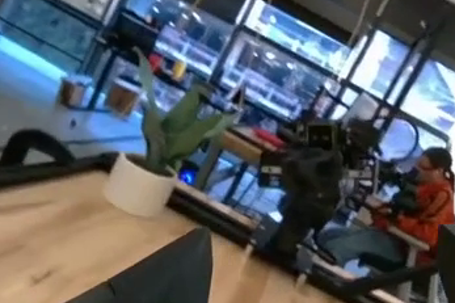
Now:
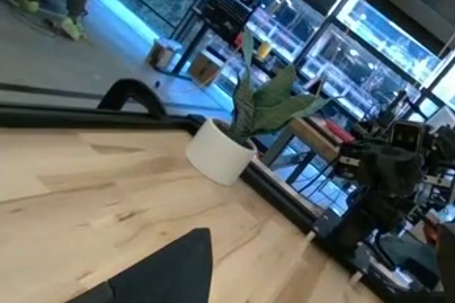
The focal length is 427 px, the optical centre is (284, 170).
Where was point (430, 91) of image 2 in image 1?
[349, 80]
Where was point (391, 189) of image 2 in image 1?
[317, 190]
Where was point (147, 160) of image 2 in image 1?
[60, 211]
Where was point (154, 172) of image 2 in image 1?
[69, 222]
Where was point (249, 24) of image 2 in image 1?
[160, 44]
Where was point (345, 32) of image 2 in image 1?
[256, 37]
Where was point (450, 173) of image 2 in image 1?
[369, 164]
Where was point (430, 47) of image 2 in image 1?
[340, 39]
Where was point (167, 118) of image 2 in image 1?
[76, 162]
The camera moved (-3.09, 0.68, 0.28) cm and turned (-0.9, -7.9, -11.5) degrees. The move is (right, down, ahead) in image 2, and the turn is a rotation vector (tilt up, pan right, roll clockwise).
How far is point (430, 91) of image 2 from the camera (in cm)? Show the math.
Same point in image 1: (349, 80)
Lens distortion: small
Corrected for the turn = (349, 80) rotated by (0.9, 7.9, 11.5) degrees = (429, 91)
Parallax in x = 429 - 430 = -1 px, too small to triangulate
Depth ≈ 454.1 cm
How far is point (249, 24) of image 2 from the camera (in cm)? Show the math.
Same point in image 1: (160, 44)
Lens distortion: small
Corrected for the turn = (160, 44) rotated by (0.9, 7.9, 11.5) degrees = (248, 24)
Parallax in x = 248 - 249 = -1 px, too small to triangulate
Depth ≈ 462.5 cm
